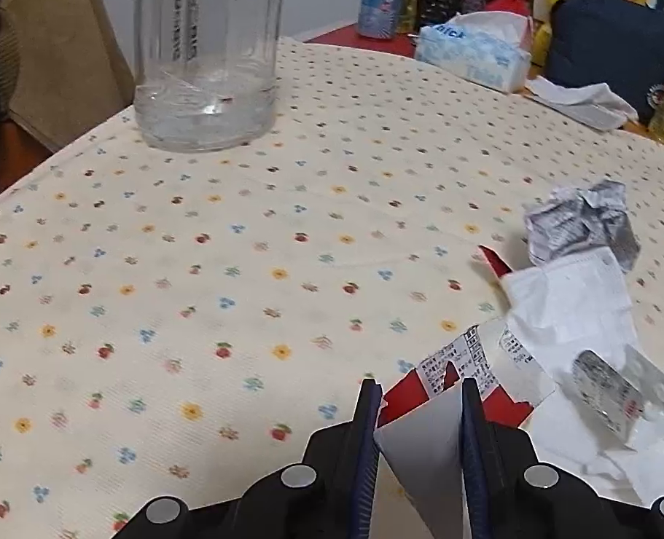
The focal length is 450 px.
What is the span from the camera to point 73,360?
178mm

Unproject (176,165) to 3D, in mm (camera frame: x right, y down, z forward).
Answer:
(-115, -74, 307)

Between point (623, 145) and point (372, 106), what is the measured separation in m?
0.316

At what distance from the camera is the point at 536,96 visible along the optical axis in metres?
0.532

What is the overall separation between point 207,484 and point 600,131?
55.0cm

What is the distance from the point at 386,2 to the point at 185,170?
493 millimetres

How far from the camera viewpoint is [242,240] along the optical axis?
0.248 m

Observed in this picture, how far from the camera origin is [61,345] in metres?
0.183

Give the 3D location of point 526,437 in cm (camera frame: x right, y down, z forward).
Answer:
(4.2, 3.8, 8.8)

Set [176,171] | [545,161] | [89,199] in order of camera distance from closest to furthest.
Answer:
[89,199] < [176,171] < [545,161]

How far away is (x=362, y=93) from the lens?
0.443 meters

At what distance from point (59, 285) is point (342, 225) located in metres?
0.168

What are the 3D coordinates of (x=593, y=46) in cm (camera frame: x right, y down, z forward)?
(37.7, -34.5, 53.1)

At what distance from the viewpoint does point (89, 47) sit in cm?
42.8

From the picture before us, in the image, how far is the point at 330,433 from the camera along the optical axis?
0.329 ft

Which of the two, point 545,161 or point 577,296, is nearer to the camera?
point 577,296

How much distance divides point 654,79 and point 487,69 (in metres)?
0.294

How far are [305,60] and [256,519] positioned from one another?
0.545 meters

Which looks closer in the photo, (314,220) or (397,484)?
(397,484)

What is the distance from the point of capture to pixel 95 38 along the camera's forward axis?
1.424ft

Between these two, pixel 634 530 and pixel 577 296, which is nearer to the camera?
pixel 634 530

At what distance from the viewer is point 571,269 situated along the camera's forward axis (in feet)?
0.696

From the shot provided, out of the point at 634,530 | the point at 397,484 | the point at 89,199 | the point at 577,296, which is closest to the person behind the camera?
the point at 634,530
